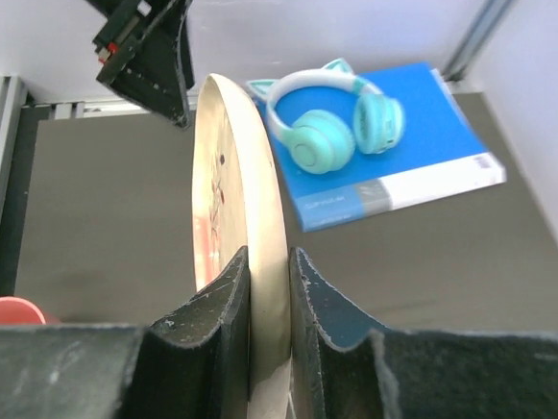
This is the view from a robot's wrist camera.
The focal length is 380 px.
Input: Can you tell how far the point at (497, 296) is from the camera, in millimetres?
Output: 475 mm or so.
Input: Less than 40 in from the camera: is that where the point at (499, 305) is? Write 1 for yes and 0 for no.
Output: 1
